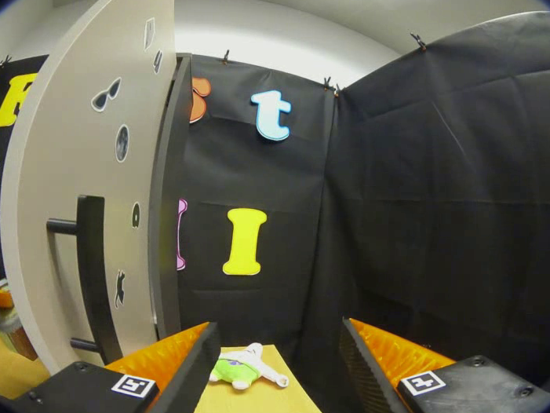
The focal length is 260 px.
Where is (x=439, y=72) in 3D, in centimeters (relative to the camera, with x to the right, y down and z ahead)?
(53.8, -50.3, 58.2)

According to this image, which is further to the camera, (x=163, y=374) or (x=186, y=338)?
(x=186, y=338)

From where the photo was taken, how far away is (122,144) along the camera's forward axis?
0.240 m

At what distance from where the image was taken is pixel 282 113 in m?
1.132

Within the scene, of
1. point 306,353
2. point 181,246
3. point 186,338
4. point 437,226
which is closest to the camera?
point 186,338

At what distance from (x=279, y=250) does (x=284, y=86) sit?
91.7 centimetres

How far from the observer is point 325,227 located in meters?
1.168

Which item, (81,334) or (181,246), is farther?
(181,246)

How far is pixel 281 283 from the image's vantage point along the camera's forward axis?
1155 millimetres

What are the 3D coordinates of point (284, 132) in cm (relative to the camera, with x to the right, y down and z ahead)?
(4.4, -39.2, 112.7)

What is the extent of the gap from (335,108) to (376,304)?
1.071 m

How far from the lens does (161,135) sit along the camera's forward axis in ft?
1.441

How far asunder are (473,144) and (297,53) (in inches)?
45.58

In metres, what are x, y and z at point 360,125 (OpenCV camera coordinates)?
(0.371, -0.402, 1.000)

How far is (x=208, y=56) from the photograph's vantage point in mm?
970

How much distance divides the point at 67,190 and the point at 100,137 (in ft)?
0.241

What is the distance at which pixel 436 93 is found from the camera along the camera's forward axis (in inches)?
24.07

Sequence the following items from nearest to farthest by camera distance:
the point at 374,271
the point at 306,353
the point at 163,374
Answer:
the point at 163,374 → the point at 374,271 → the point at 306,353

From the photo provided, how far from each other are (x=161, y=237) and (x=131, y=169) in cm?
19.9

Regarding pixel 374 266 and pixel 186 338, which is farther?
pixel 374 266

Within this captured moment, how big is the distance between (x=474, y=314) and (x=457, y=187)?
39.4 centimetres

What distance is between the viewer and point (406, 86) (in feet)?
2.425

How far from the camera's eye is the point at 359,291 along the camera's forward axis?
2.901 ft
